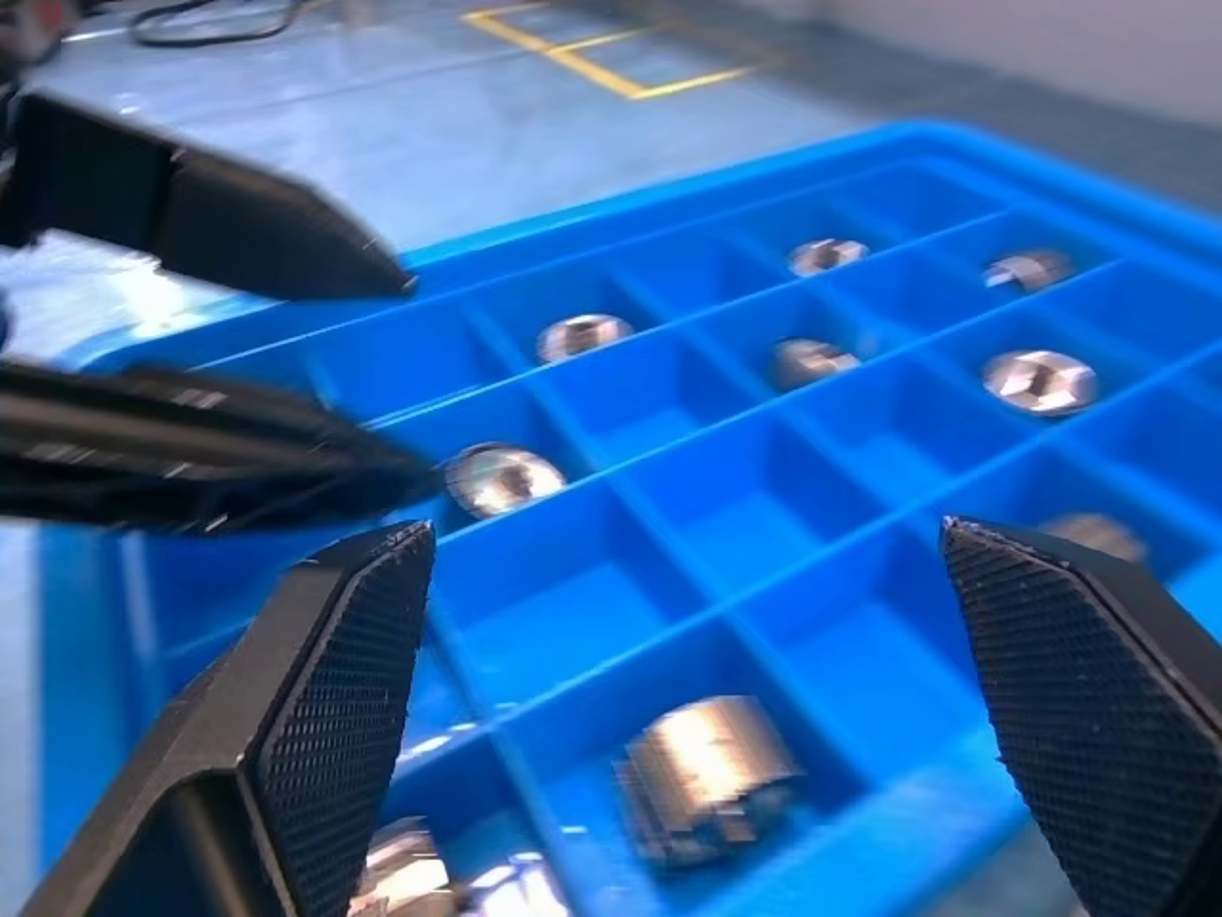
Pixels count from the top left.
How about the grooved roller, does it exceed 50 mm across? Return JSON.
=> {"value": false}
What's the depth of the grooved roller in this frame in mm? Return JSON.
=> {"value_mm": 148}
